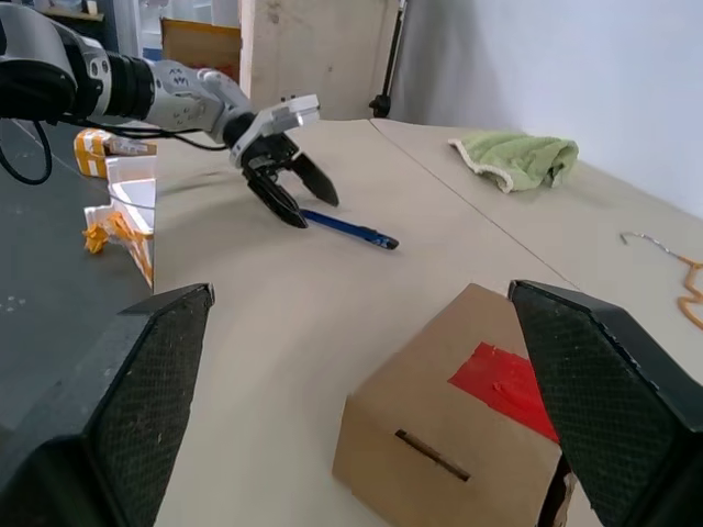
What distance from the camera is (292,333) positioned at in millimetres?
320

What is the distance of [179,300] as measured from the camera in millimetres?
82

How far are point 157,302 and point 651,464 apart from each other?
0.083 meters

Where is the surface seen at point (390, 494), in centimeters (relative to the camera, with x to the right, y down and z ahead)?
(2.1, 11.0, 20.1)

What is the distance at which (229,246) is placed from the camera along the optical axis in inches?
15.89

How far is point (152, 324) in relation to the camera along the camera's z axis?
7.1 cm

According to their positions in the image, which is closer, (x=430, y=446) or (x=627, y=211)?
(x=430, y=446)

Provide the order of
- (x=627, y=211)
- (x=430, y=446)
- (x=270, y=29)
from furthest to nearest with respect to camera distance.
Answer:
(x=270, y=29)
(x=627, y=211)
(x=430, y=446)

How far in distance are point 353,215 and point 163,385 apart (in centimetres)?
43.1

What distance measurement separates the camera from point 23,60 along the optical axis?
0.302 m

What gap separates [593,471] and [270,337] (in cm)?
25.9

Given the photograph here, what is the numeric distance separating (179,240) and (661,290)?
1.621 feet

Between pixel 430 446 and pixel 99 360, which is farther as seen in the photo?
pixel 430 446

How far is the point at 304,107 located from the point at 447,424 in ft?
1.119

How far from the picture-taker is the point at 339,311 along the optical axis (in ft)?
1.148

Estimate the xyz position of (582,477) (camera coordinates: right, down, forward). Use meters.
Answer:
(0.041, 0.038, 0.074)

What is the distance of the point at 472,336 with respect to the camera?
0.251 meters

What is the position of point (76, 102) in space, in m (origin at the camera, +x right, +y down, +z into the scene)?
(-0.218, -0.127, 0.351)

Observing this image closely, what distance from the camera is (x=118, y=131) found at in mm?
414

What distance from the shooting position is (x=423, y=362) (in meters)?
0.226

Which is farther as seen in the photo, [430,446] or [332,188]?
[332,188]

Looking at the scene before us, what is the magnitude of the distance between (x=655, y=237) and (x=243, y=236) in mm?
535

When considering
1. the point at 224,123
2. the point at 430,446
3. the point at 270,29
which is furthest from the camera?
the point at 270,29
